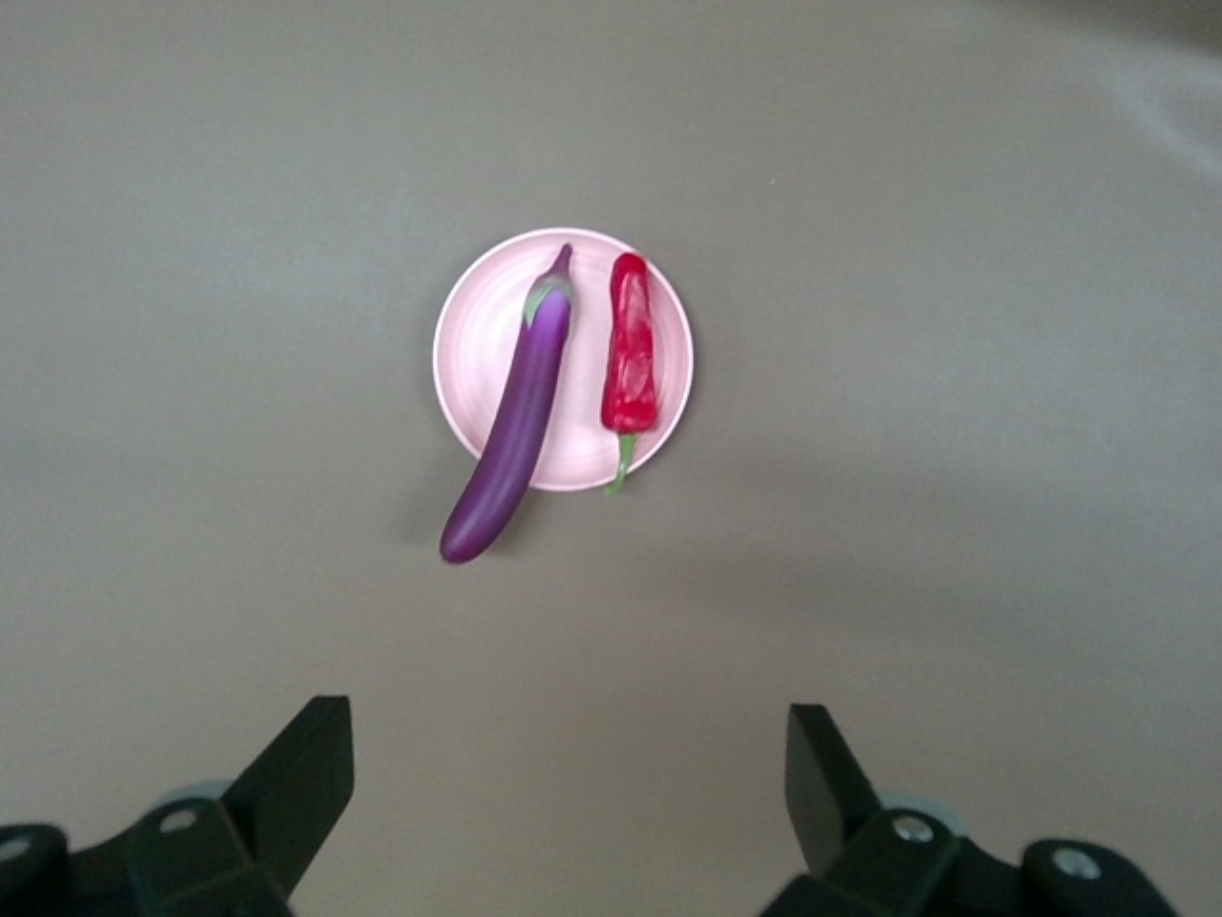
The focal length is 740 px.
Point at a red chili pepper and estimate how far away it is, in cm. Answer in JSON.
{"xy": [631, 400], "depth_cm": 55.5}
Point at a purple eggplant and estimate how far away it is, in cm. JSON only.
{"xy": [499, 486], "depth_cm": 53.2}
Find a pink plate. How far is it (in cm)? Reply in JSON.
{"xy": [482, 314], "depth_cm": 57.7}
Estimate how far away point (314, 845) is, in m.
0.131
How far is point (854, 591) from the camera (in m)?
0.619
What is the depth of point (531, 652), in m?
0.619
